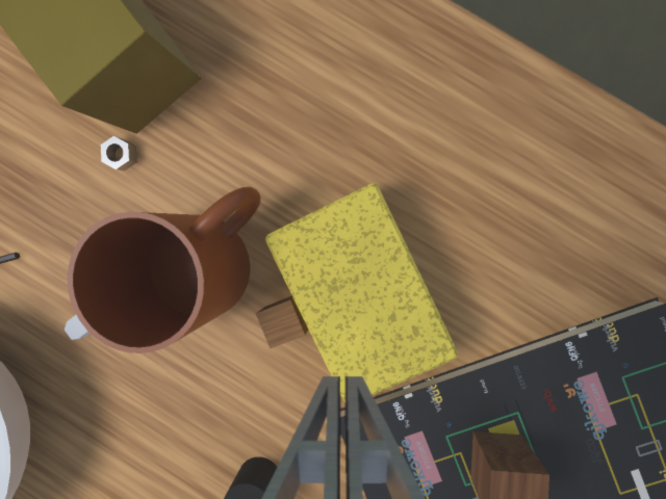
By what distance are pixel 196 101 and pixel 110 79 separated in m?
0.065

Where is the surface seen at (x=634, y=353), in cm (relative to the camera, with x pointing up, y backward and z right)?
(-6.4, -25.6, 18.5)

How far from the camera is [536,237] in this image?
0.892ft

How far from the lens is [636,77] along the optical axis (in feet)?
3.637

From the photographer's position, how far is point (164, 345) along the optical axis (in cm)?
21.7

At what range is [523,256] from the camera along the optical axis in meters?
0.273

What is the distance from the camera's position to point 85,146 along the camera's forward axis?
11.72 inches

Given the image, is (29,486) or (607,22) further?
(607,22)

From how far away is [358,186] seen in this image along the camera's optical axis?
28.1 cm

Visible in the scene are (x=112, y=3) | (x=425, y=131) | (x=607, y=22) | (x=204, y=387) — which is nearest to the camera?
(x=112, y=3)

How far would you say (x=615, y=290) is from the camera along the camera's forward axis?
0.882 ft

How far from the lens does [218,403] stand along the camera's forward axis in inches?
11.81

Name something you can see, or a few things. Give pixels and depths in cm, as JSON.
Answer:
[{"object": "block", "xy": [282, 322], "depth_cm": 26.7}, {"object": "mug", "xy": [156, 272], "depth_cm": 29.4}, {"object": "cap", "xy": [252, 479], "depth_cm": 27.3}, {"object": "book", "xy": [574, 414], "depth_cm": 26.2}, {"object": "nut", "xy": [111, 150], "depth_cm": 29.1}, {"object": "sponge", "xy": [361, 292], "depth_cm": 24.5}]

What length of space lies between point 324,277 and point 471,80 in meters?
0.158

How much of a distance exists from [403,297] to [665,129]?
197 millimetres

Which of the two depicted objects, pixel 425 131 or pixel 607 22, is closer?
pixel 425 131

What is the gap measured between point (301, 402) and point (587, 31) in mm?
1277

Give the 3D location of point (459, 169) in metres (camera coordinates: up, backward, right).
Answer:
(0.052, -0.274, 0.082)
